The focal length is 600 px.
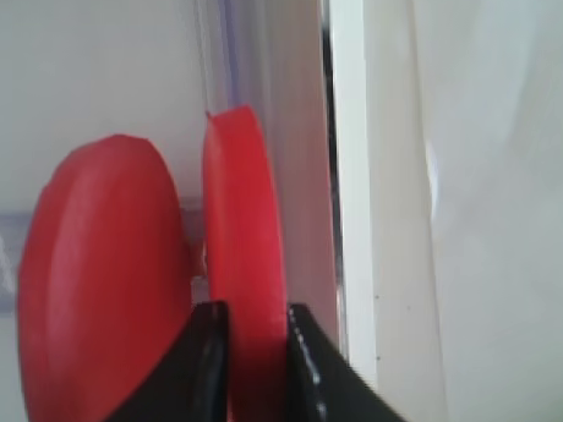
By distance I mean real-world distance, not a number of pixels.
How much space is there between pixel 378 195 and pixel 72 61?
101mm

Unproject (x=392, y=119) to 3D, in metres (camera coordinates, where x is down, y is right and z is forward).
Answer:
(-0.026, 0.031, 0.172)

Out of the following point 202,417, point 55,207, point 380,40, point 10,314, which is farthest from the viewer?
point 10,314

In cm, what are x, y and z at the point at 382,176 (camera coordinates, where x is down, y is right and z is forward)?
(-1.0, 2.9, 17.7)

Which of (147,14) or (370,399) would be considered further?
(147,14)

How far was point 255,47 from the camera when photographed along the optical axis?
6.69 inches

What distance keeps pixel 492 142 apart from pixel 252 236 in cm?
10.0

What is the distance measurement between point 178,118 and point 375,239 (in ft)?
0.229

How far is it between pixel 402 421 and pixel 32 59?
156 millimetres

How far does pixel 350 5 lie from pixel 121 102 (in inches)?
2.89

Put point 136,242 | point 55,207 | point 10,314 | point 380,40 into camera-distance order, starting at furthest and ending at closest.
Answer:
point 10,314 > point 380,40 > point 136,242 > point 55,207

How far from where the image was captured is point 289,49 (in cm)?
16.8

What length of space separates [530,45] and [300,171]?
70 millimetres

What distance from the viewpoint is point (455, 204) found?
0.578 ft

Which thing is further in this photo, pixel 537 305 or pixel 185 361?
pixel 537 305

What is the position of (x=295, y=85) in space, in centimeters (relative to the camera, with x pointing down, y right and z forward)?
(-3.6, 0.4, 17.1)

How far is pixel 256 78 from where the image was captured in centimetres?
17.2

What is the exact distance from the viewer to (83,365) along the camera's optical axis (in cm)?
11.2

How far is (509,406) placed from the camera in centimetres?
19.1

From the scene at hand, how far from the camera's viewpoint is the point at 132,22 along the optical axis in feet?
0.568

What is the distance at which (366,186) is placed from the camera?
177 millimetres

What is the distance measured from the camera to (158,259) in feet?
0.492
